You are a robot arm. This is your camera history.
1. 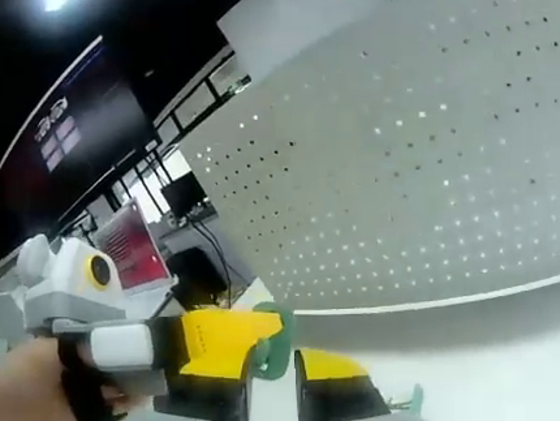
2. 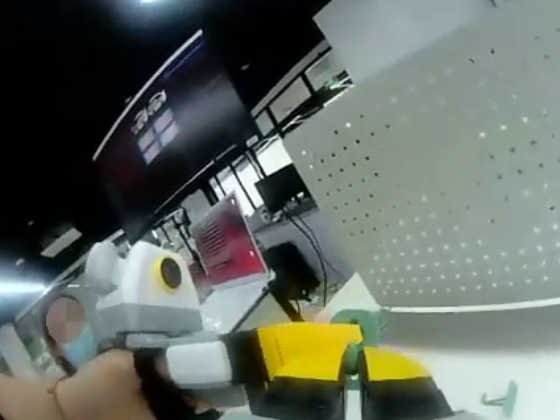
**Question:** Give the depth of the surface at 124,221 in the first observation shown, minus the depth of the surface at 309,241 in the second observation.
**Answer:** -187.4cm.

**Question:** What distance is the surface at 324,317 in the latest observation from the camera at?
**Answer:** Roughly 60.5cm.

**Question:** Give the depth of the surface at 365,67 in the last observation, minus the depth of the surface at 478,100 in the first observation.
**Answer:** 229.3cm.

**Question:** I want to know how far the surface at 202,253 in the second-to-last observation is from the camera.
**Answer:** Roughly 255.5cm.

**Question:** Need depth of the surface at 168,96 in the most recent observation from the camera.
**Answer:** Roughly 66.3cm.

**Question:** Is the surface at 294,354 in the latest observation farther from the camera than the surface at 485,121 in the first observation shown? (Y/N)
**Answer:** N.

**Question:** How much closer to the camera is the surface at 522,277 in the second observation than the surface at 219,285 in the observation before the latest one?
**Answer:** 233.5cm.

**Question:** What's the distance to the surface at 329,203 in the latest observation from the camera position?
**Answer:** Roughly 45.2cm.

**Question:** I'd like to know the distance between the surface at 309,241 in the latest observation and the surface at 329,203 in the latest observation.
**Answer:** Roughly 213.4cm.

